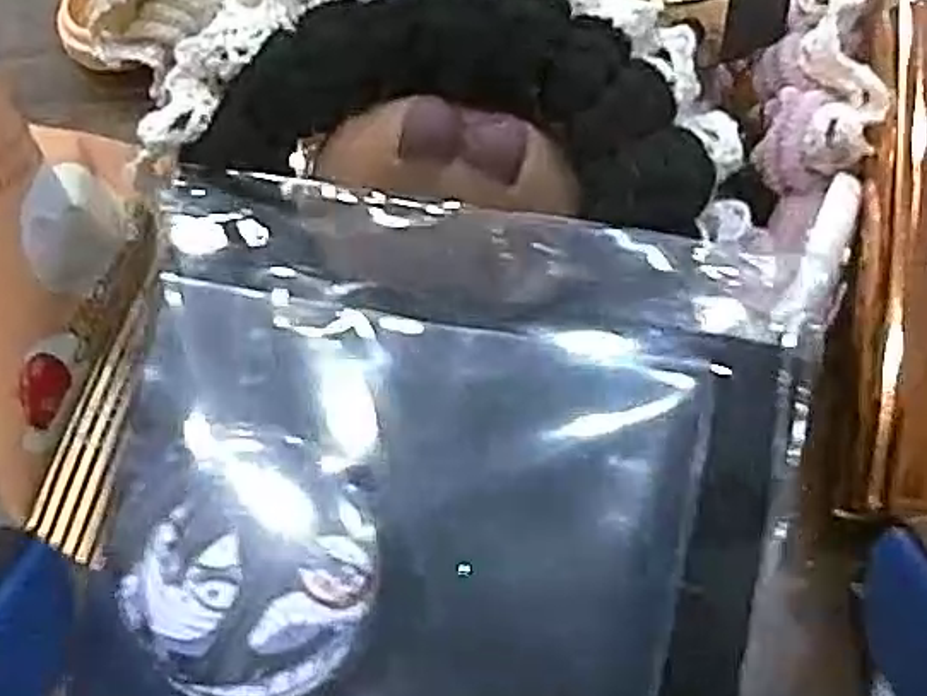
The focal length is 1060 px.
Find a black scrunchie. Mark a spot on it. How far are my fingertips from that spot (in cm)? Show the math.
Where the fingertips would meet: pixel (470, 514), depth ≈ 13.1 cm
Black scrunchie: pixel (503, 47), depth ≈ 11.5 cm
Ahead = object depth − fingertip depth = 11.5 − 13.1 = -1.6 cm
Right of the fingertips ≈ 0.4 cm
Down from the fingertips ≈ -5.6 cm
Distance = √(ahead² + right² + down²) = √((-1.6)² + 0.4² + (-5.6)²) = 5.8 cm
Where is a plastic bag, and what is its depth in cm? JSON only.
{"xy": [457, 495], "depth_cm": 10.2}
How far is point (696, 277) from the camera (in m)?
0.11
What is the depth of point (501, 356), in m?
0.10
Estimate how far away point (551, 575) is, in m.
0.10
